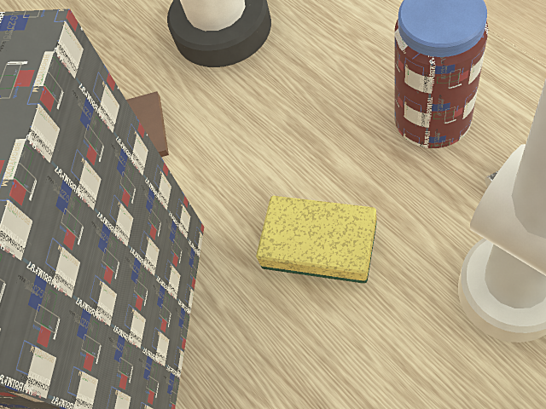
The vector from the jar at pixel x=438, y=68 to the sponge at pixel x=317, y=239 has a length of 0.173 m.
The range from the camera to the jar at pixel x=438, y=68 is 0.496 m.
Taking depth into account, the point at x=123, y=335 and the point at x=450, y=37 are 0.320 m apart.
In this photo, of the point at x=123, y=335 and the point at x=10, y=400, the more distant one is the point at x=123, y=335.
